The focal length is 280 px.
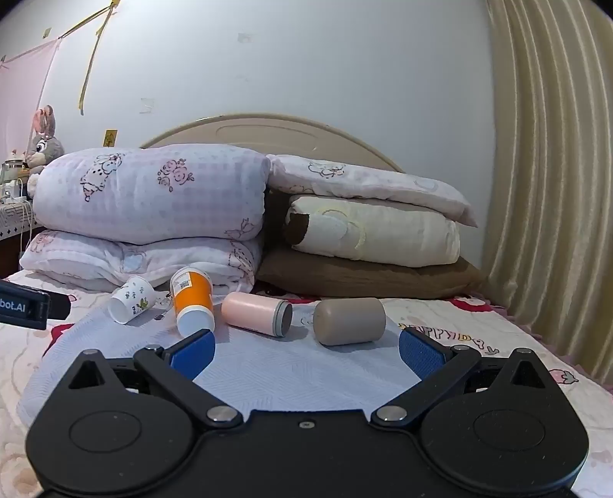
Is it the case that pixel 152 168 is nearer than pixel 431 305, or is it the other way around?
pixel 152 168

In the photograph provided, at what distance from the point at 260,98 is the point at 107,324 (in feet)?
3.387

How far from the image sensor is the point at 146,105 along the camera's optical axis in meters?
1.043

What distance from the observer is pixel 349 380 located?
35.2 centimetres

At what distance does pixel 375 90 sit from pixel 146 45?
1.120m

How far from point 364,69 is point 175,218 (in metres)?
1.050

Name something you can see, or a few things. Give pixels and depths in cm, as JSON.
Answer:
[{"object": "pink cup", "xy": [257, 312], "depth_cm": 44.4}, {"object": "taupe cup", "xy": [349, 320], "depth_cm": 42.7}, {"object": "small white printed paper cup", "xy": [132, 299], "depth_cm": 42.2}]

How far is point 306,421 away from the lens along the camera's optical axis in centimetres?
5.5

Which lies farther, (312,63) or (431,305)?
(312,63)

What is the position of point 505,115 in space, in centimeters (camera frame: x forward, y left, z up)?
(102.2, -94.8, 65.6)

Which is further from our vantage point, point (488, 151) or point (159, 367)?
point (488, 151)

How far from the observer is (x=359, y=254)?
27.89 inches

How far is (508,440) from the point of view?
3.8 cm

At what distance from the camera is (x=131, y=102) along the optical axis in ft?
3.384

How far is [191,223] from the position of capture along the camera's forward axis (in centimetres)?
55.9

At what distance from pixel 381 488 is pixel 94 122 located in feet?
5.260

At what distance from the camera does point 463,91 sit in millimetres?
1120

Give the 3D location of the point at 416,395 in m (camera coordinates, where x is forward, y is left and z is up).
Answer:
(0.060, -0.027, -0.036)
